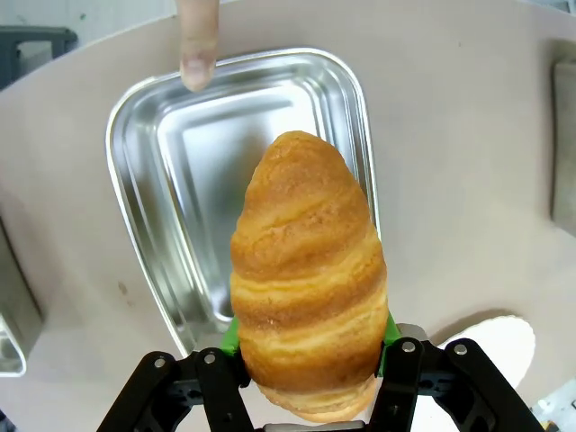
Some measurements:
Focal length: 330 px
The z-distance from the camera to the container seen at (180, 162) is 19.3 cm.
Relative to the camera, point (128, 307) sits at a depth of 22.9 cm.
In the depth comparison of point (416, 66) and point (510, 276), the closer one is point (416, 66).
The straight-line distance between the container seen at (180, 162) and point (510, 276) is 31.3 cm.
The direct distance between point (128, 307) and point (526, 281) works out to 38.1 cm.
The camera depth at point (13, 197) is 18.6 cm.
